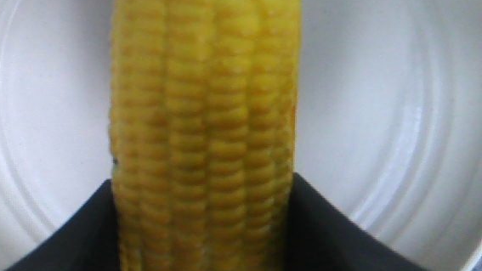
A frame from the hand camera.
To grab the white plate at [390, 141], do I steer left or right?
right

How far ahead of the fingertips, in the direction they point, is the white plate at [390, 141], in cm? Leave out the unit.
3.4

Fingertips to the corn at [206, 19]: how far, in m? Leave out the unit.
0.058

